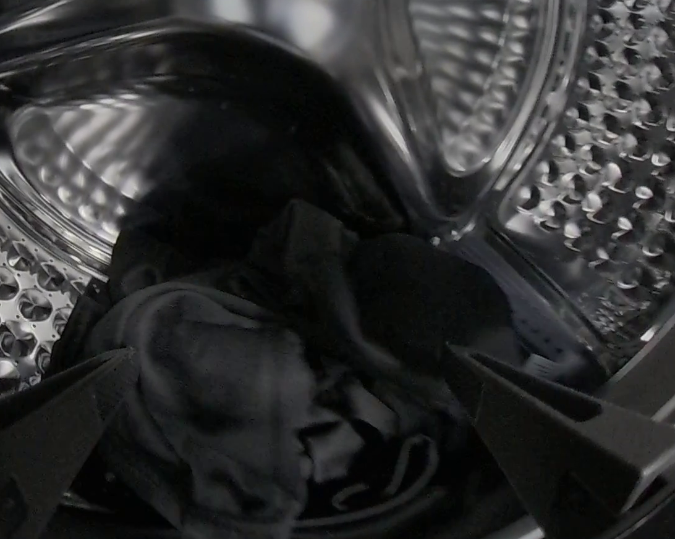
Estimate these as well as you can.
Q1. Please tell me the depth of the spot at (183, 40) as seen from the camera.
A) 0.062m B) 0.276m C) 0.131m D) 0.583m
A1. C) 0.131m

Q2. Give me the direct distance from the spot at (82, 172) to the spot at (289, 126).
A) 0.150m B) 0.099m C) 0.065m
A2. A) 0.150m

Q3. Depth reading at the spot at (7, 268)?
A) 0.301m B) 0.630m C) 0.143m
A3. C) 0.143m

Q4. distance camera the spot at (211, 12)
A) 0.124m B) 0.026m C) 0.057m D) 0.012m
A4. A) 0.124m

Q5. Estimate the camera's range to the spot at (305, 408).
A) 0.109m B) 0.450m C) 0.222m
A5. A) 0.109m

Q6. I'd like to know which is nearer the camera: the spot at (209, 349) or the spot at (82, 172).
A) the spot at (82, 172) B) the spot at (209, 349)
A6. B) the spot at (209, 349)

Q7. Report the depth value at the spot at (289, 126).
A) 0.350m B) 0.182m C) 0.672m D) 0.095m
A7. B) 0.182m

